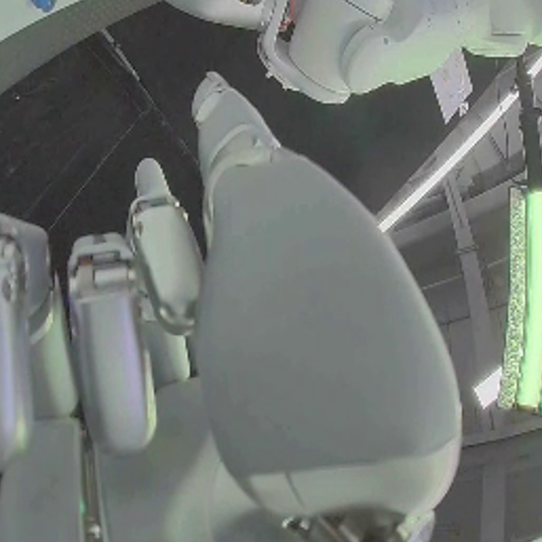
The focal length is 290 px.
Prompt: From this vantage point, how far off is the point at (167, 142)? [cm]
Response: approximately 92.7 centimetres

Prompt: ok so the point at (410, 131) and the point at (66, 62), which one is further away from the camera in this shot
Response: the point at (410, 131)

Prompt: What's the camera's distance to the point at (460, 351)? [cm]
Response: approximately 254.8 centimetres

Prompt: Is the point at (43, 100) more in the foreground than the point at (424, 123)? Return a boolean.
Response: true

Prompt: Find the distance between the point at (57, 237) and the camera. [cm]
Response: approximately 65.3 centimetres

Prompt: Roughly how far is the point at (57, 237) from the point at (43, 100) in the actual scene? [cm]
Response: approximately 32.9 centimetres

